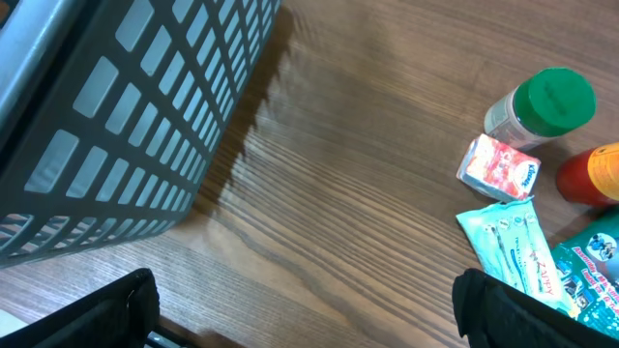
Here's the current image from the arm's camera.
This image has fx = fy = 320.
Prompt: Tell me the distance from the viewpoint to the teal packet at (585,256). Use cm.
Response: 33.2 centimeters.

Prompt: Lateral shift needed to align the end effector with the teal packet at (585,256) (cm)?
Response: 29.5 centimeters to the right.

